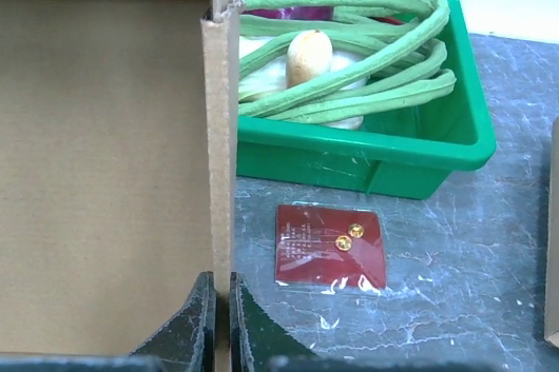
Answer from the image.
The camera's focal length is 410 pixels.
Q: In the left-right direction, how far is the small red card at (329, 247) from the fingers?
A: I'd say 0.070 m to the right.
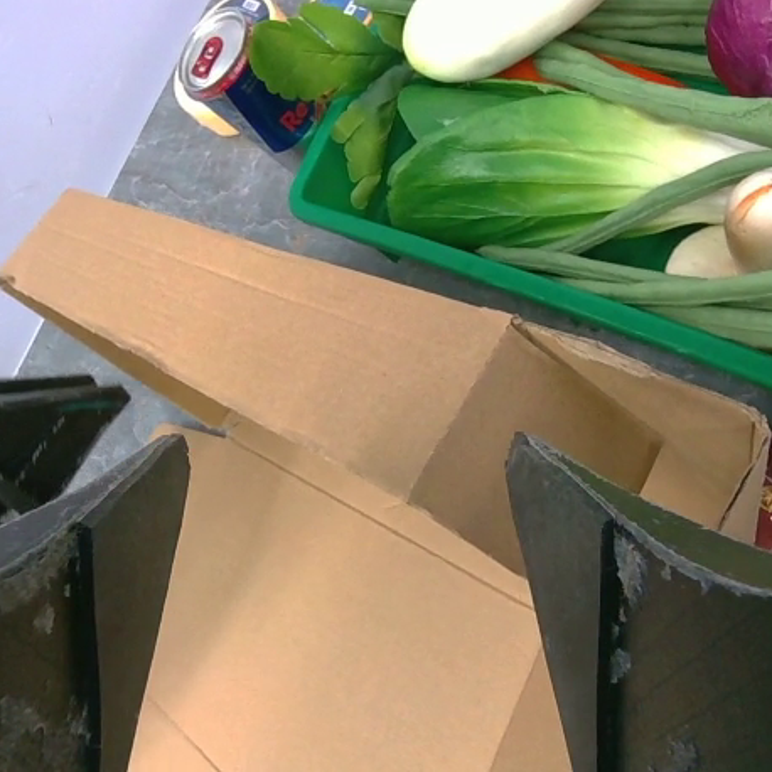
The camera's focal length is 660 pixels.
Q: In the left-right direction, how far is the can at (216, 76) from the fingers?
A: I'd say 0.070 m to the left.
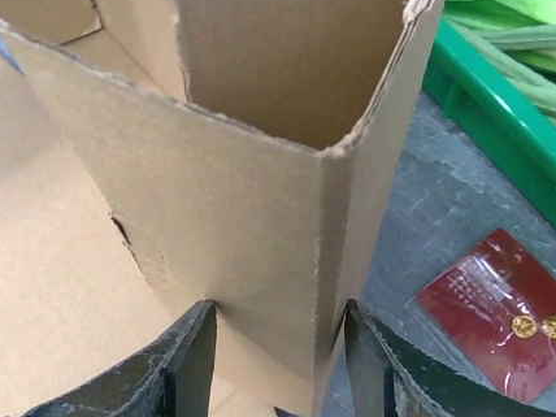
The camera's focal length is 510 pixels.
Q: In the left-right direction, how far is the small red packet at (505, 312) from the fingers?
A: I'd say 0.110 m to the right.
